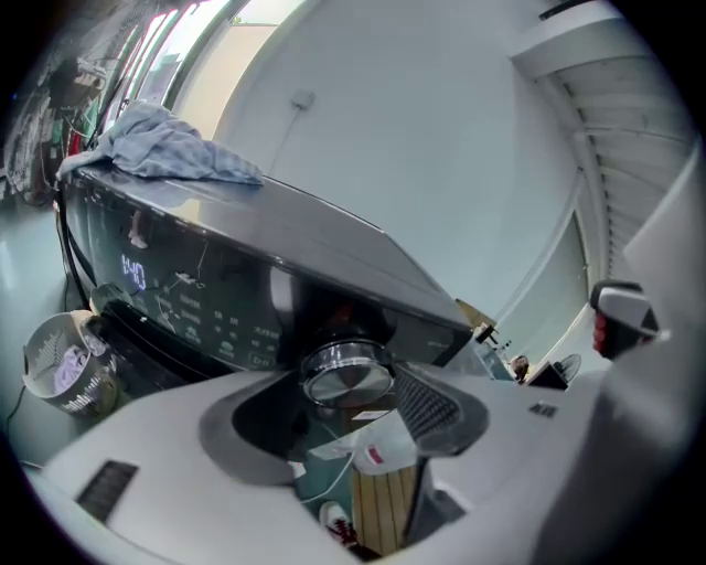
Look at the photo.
<question>Distance between the surface at column 269, row 172 and the chrome dial at column 350, row 368 please
Reply in plain English.</question>
<answer>As the crow flies, the surface at column 269, row 172 to the chrome dial at column 350, row 368 is 899 mm.</answer>
<question>The surface at column 482, row 247 or the chrome dial at column 350, row 368, farther from camera? Reply in plain English.</question>
<answer>When the surface at column 482, row 247 and the chrome dial at column 350, row 368 are compared by camera distance, the farther is the surface at column 482, row 247.</answer>
<question>Kindly provide the distance between the surface at column 461, row 230 and the surface at column 482, row 247. Reply in plain English.</question>
<answer>A string stretched from the surface at column 461, row 230 to the surface at column 482, row 247 would measure 214 mm.</answer>
